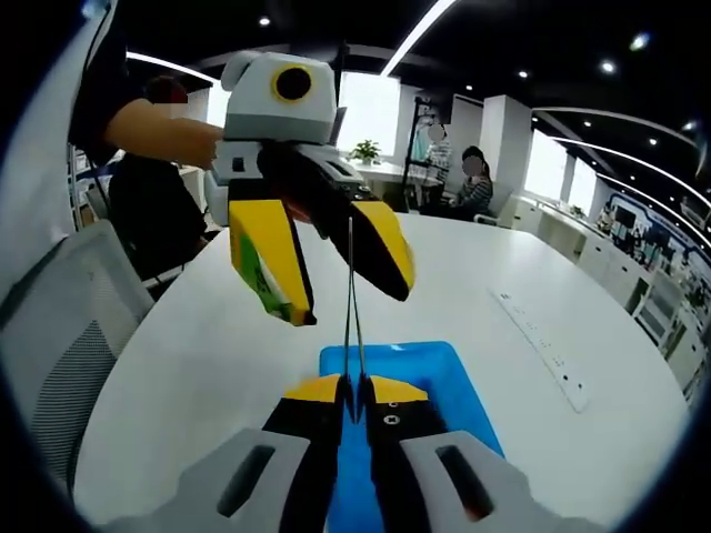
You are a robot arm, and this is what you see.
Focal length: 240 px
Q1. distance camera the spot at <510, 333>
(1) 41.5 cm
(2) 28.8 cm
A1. 2

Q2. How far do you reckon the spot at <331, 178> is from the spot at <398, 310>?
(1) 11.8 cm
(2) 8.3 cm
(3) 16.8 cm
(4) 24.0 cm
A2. 4

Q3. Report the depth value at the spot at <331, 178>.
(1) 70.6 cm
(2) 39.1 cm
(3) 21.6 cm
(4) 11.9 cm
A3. 4

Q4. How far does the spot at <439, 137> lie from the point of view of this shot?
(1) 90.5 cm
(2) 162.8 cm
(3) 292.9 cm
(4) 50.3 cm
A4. 2

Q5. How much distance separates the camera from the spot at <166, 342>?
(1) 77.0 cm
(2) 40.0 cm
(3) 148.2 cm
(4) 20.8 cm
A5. 4

